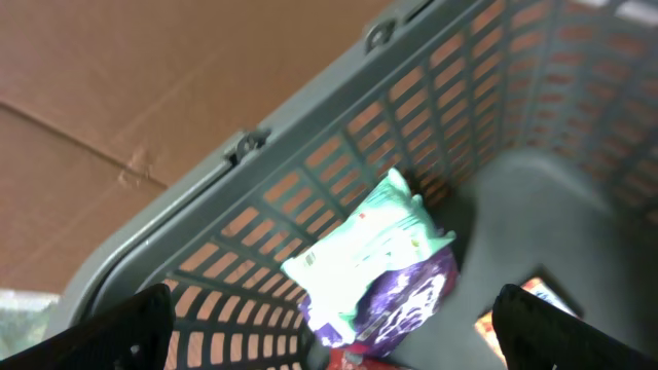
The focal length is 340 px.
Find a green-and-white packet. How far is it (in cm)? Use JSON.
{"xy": [365, 247], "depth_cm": 24.2}
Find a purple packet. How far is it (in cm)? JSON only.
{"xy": [406, 299], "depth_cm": 27.2}
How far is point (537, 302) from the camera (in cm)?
7.9
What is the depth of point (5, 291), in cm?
39.6
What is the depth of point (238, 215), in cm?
21.6
